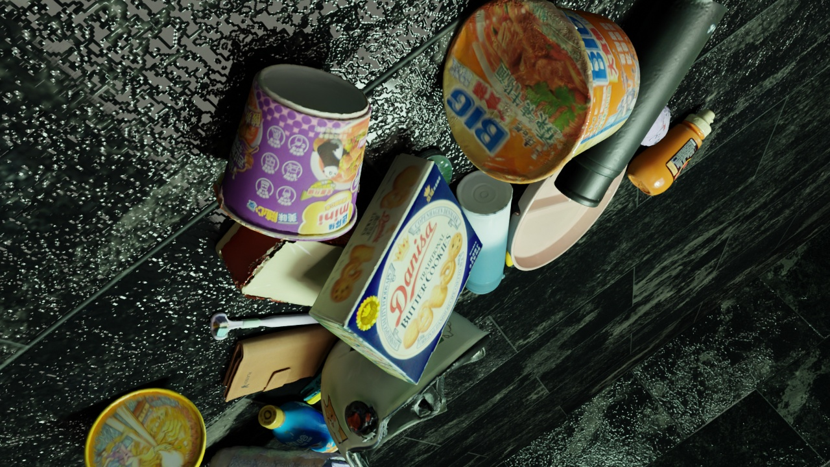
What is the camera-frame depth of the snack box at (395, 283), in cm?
61.3
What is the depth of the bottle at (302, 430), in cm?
90.7
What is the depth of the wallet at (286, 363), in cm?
75.1
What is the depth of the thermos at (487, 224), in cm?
76.4
